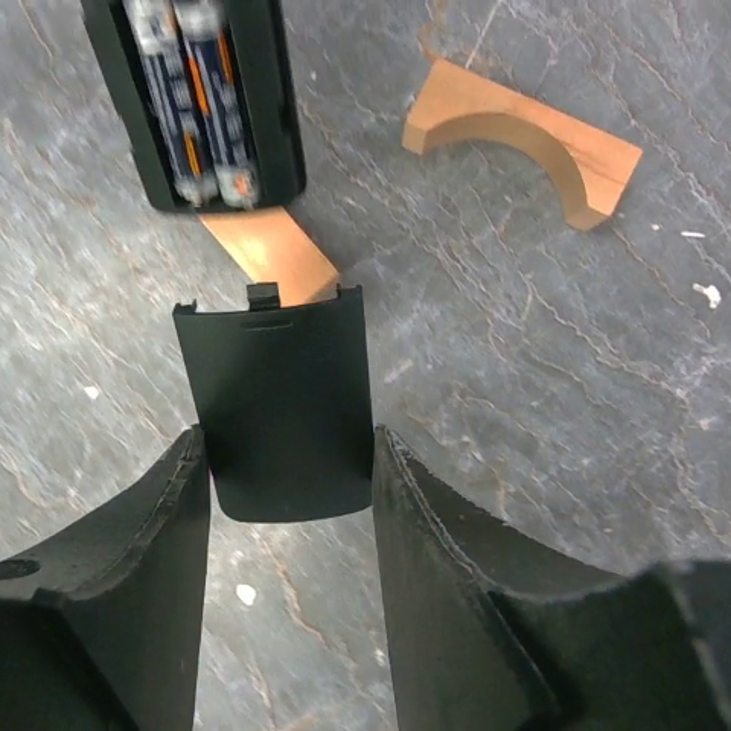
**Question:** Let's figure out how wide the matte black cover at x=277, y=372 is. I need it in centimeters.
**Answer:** 3.7 cm

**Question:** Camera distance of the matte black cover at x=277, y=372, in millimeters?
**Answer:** 136 mm

